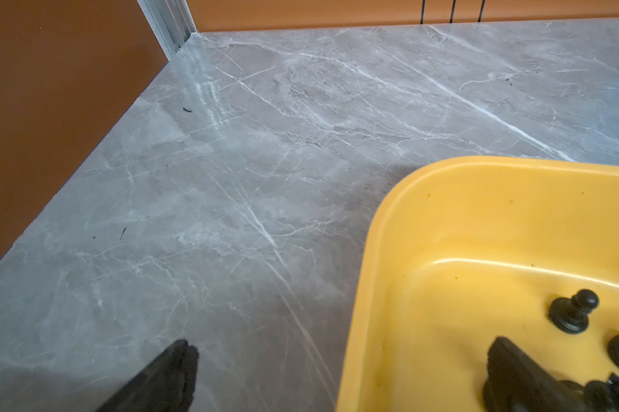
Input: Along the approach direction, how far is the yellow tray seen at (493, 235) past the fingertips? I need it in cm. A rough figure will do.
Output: Roughly 7 cm.
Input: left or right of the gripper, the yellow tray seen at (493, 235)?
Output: Right.
